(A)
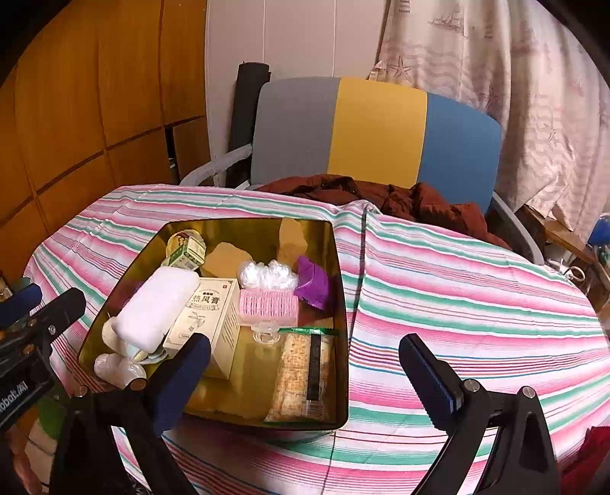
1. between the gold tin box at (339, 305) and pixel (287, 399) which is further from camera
The gold tin box at (339, 305)
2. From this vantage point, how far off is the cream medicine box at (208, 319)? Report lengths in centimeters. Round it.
20 centimeters
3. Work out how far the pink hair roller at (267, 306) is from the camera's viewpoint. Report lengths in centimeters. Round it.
24 centimeters
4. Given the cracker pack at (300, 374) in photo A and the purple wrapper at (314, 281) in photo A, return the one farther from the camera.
The purple wrapper
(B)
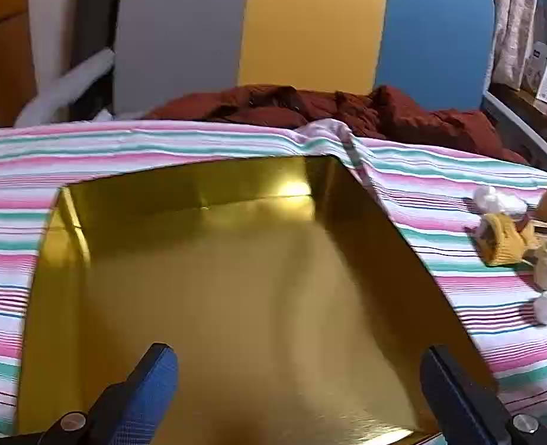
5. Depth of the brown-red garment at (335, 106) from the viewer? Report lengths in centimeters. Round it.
90 centimeters
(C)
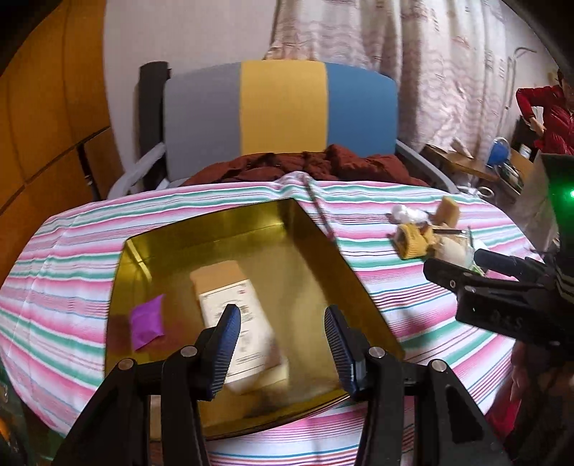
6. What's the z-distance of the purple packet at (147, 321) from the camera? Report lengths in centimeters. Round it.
20 centimeters
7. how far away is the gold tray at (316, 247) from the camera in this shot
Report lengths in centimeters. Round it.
30 centimeters
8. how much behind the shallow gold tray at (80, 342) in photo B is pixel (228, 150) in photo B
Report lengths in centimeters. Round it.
22 centimeters
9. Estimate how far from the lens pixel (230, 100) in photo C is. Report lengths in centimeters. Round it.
77 centimeters
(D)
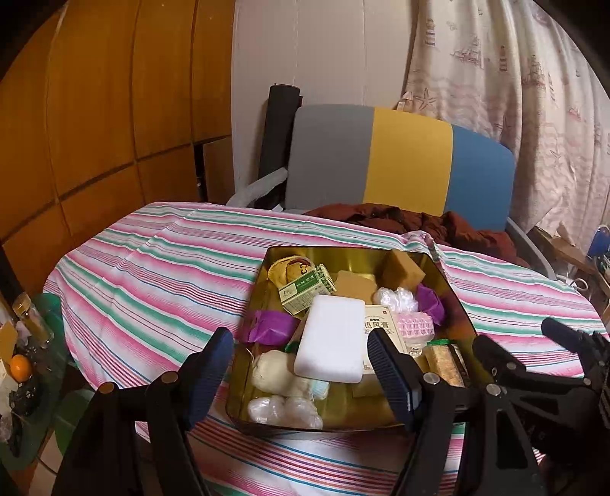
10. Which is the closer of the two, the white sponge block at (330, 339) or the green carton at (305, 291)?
The white sponge block
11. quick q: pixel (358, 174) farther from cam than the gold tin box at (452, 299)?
Yes
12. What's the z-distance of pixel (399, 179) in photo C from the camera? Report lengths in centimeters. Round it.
52 centimeters
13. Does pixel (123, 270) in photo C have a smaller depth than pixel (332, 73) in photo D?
Yes
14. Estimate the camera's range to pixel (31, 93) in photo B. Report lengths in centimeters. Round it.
116 centimeters
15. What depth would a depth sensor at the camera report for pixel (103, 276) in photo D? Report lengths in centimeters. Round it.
38 centimeters
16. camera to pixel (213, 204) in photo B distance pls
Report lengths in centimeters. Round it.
36 centimeters
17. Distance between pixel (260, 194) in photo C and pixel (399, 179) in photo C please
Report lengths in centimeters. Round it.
38 centimeters
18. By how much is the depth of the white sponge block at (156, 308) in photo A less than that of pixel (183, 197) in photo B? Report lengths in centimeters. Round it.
17 centimeters
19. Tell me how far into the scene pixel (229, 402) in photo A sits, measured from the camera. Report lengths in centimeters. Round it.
19 centimeters
